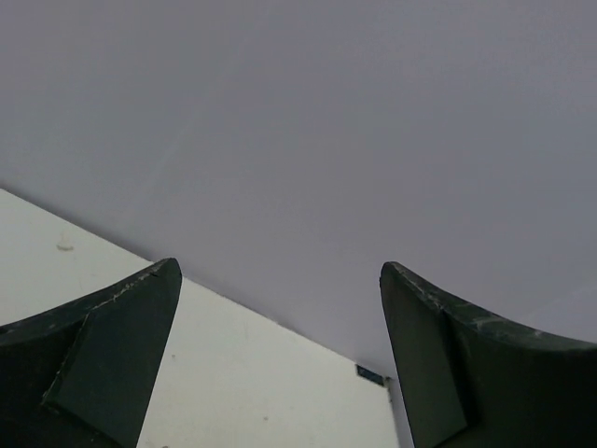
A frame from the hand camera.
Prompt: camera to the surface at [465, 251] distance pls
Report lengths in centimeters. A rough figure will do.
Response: Roughly 69 cm from the viewpoint.

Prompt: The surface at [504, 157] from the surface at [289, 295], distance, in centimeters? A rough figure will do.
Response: About 48 cm, straight-line.

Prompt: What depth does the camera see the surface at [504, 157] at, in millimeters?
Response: The depth is 554 mm.

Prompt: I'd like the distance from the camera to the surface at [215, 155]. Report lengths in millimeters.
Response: 576 mm from the camera.

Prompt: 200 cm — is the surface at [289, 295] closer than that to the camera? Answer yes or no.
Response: yes

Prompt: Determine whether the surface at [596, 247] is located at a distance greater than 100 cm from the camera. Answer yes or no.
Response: no

